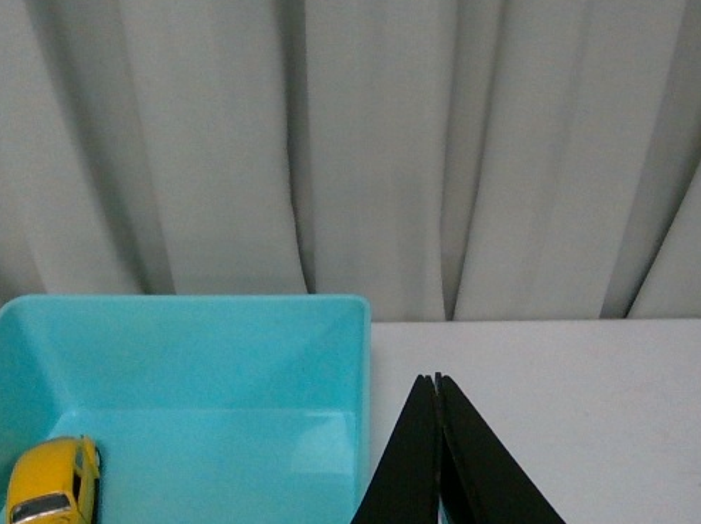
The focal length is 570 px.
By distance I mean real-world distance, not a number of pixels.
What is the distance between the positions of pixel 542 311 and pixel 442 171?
0.176m

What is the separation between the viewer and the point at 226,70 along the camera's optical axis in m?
0.381

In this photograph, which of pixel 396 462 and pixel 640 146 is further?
pixel 640 146

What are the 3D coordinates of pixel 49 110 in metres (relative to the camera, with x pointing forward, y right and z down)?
(0.396, -0.208, -0.105)

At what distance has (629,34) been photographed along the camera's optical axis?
0.366 meters

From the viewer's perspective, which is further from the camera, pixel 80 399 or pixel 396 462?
pixel 80 399

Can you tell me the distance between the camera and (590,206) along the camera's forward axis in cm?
44.4

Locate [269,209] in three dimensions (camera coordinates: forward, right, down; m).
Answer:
(0.442, -0.062, -0.041)

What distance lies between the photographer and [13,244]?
1.624ft

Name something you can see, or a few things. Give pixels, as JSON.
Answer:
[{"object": "turquoise open-topped box", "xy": [204, 381]}, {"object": "teal bin", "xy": [189, 317]}]

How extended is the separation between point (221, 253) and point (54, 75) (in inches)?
6.76

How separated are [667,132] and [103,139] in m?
0.432

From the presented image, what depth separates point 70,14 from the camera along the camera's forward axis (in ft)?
1.271

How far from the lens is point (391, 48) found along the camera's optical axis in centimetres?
37.7

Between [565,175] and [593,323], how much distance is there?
16.4 centimetres

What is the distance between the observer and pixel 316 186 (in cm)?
43.9

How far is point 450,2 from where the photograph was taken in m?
0.361

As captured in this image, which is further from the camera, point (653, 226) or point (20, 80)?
point (653, 226)
